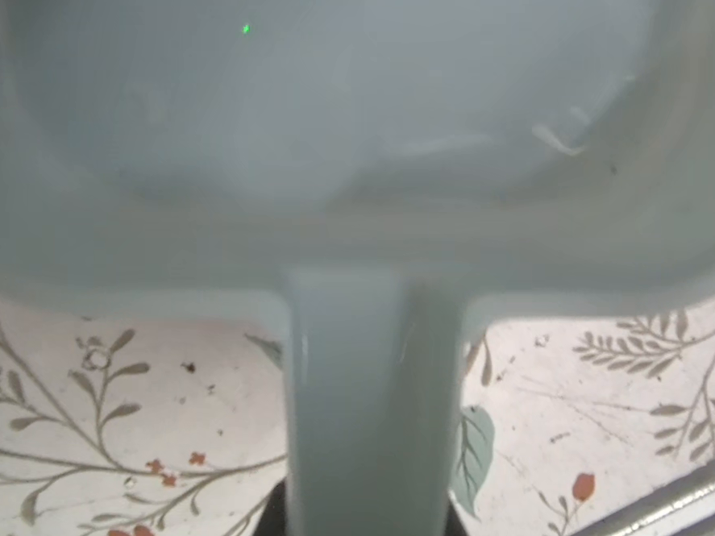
line length pixel (679, 465) to pixel (664, 375) (millimetres): 27
distance camera to pixel (679, 465) (millimetres): 144
depth reading for pixel (180, 510) (millimetres): 151
distance pixel (563, 504) to pixel (635, 411) (millimetres): 32
pixel (635, 411) distance to camera (millimetres): 137
pixel (563, 504) distance from lens (millimetres): 150
depth at pixel (391, 13) (millimetres): 87
pixel (255, 435) depth value (millimetres): 140
